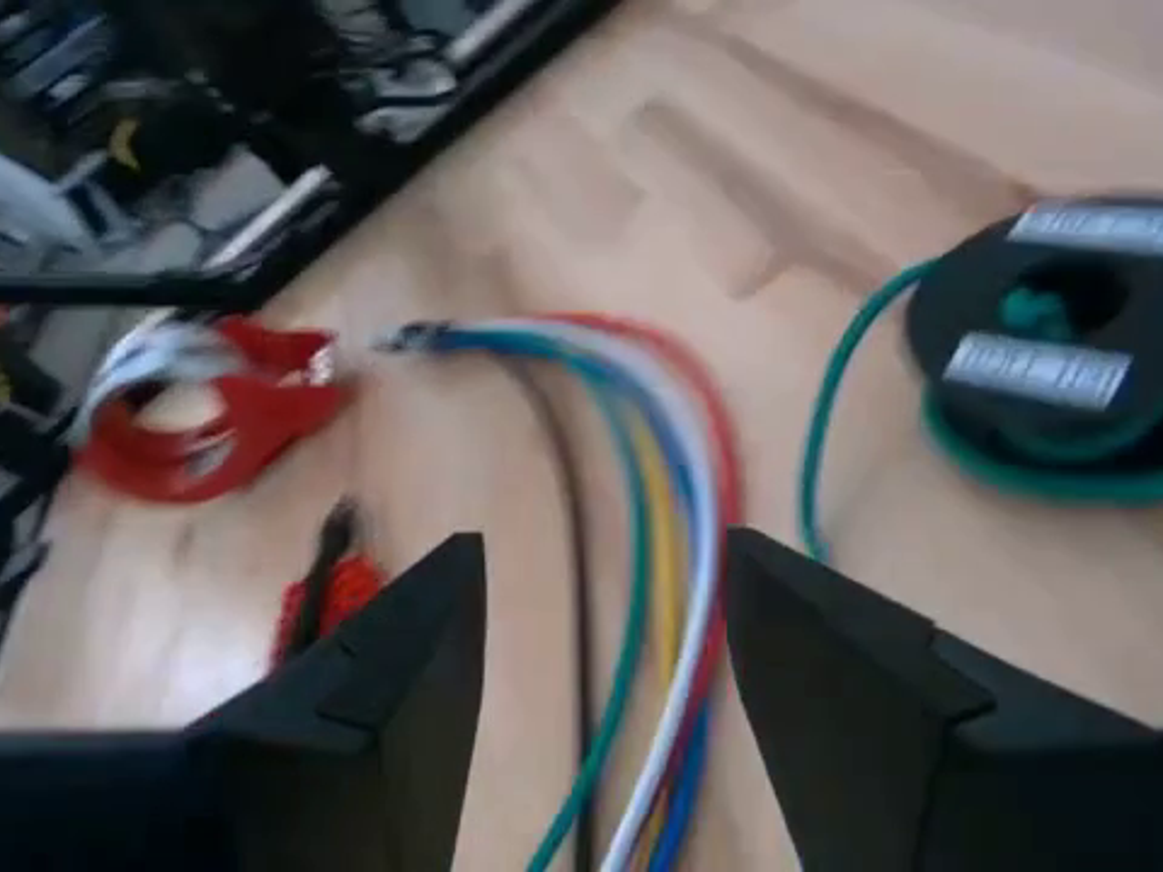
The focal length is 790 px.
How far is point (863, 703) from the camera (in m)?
0.07
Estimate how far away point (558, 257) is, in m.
0.39
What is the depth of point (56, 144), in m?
2.71
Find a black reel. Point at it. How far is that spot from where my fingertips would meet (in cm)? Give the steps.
Where the fingertips would meet: pixel (606, 563), depth ≈ 10.9 cm
Black reel: pixel (1079, 323), depth ≈ 18.6 cm
Forward = object depth − fingertip depth = 18.6 − 10.9 = 7.7 cm
Right of the fingertips ≈ 12.1 cm
Down from the fingertips ≈ -4.4 cm
Total distance = √(forward² + right² + down²) = √(7.7² + 12.1² + (-4.4)²) = 15.0 cm
